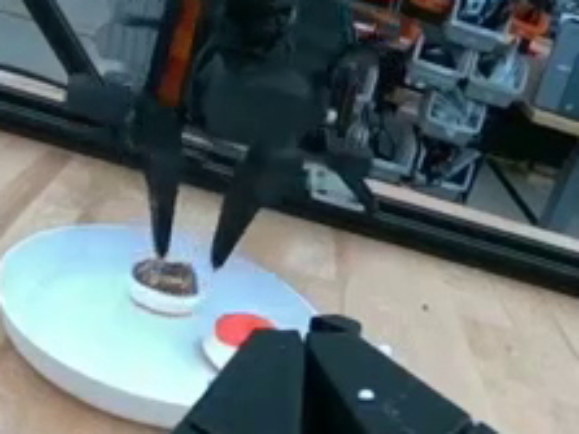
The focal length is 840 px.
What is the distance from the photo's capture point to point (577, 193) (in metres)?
2.546

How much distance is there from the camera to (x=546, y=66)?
219.1 centimetres

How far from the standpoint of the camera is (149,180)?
1.579ft

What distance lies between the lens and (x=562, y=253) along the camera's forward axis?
795 millimetres

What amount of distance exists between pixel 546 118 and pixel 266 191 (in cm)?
180.6

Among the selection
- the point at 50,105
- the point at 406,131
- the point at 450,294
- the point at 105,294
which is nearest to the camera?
the point at 105,294

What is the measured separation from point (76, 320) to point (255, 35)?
0.585 feet

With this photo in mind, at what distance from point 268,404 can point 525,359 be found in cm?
55.1

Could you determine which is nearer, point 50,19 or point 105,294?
point 105,294

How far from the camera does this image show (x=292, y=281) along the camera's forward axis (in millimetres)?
598

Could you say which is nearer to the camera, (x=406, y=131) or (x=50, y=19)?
(x=50, y=19)

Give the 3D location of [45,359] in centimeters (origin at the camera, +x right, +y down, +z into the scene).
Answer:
(-11.7, 6.8, 39.4)

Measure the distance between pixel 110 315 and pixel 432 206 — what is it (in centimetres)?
43.3

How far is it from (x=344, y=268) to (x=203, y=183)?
149mm

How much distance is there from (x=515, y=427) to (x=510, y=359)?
91 millimetres

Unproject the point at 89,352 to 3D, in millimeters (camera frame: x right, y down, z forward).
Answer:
(-103, 69, 422)

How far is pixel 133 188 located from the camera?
0.667 meters

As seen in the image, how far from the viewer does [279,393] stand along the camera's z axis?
82mm

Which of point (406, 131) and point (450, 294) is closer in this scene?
point (450, 294)

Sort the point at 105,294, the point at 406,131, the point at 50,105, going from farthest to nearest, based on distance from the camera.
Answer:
the point at 406,131 > the point at 50,105 > the point at 105,294

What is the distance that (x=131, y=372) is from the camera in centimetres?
41.9

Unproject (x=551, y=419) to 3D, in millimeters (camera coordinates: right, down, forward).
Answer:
(159, 124, 531)

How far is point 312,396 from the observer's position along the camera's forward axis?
88mm
